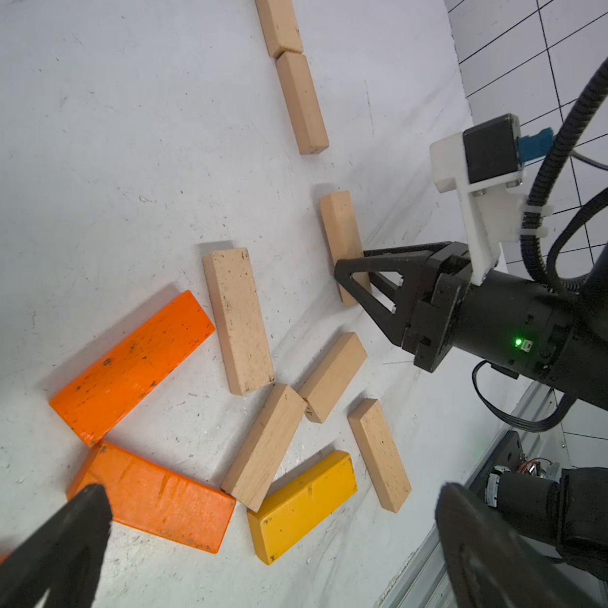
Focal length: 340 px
fingertips → the orange block at pixel x=162, y=503: 11 cm
fingertip-to-yellow block at pixel x=307, y=501 displacement: right: 3 cm, then down: 13 cm, then forward: 9 cm
the orange bar at pixel x=111, y=387 left/right from fingers: left: 8 cm
the orange bar at pixel x=111, y=387 approach-axis distance ahead of gripper: 7 cm
